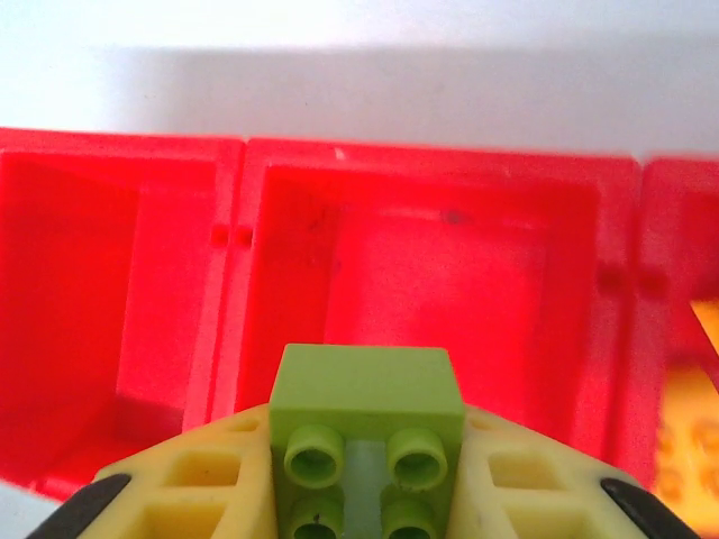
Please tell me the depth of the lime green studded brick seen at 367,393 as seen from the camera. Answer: 74 mm
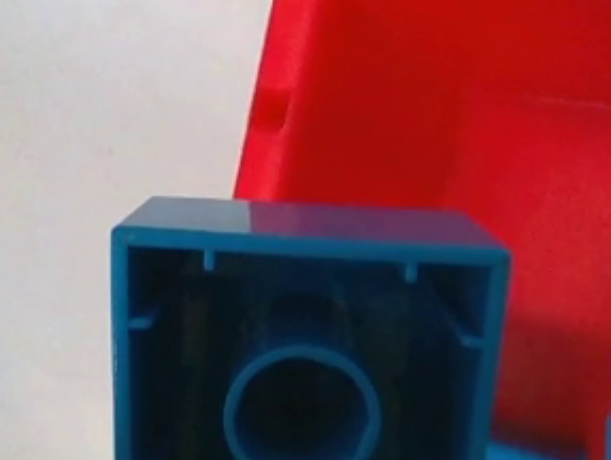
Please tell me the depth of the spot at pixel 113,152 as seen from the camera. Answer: 257 mm
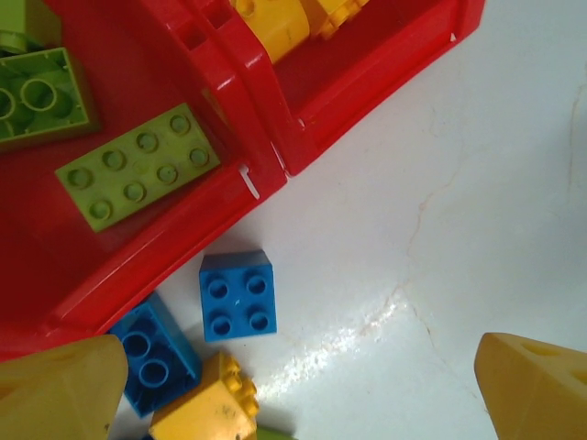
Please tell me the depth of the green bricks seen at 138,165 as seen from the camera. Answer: 156 mm
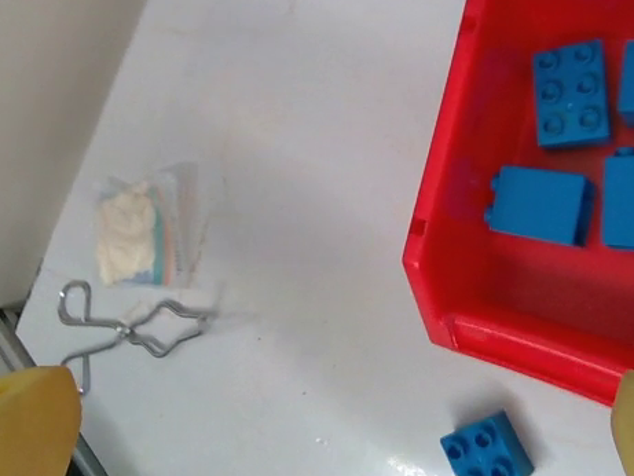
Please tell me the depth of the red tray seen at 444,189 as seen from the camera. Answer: 230 mm
